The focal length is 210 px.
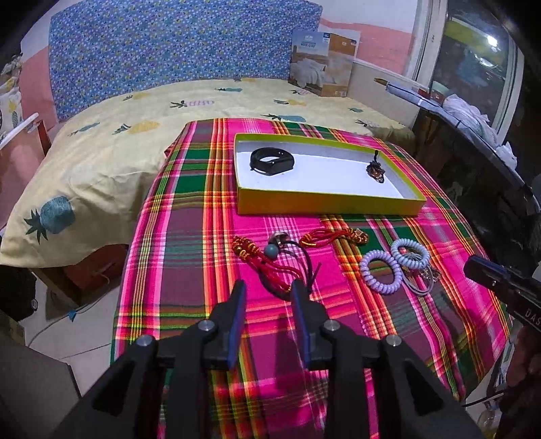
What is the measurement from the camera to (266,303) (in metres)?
0.16

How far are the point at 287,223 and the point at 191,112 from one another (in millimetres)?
685

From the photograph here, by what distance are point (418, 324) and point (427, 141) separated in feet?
3.50

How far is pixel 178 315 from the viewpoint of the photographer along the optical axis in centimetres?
13.8

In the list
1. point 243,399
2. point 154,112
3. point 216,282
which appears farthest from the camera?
point 154,112

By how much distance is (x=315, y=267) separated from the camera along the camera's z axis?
0.613 feet

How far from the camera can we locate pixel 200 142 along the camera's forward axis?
0.32m

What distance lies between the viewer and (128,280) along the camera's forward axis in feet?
0.48

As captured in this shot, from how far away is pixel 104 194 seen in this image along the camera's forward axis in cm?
35.7

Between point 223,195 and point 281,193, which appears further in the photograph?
point 223,195

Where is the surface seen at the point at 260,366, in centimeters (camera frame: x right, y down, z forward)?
(-0.5, 9.4, 12.3)

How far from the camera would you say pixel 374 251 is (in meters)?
0.20

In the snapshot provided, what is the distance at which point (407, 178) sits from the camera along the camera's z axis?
0.28 metres

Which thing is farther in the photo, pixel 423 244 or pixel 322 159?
pixel 322 159

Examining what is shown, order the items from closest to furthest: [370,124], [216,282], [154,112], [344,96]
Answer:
[216,282], [154,112], [370,124], [344,96]

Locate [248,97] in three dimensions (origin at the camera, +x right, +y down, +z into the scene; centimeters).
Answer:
(-9.6, -67.7, 88.4)

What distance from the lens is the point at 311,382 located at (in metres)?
0.12

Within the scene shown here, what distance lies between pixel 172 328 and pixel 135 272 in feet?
0.21

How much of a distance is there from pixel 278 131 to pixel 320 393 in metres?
0.43

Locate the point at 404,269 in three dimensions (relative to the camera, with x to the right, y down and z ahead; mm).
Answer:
(156, 43, 198)

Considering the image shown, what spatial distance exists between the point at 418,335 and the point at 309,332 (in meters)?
0.16

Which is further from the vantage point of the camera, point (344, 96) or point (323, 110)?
point (344, 96)

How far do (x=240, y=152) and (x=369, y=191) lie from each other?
21.0 centimetres
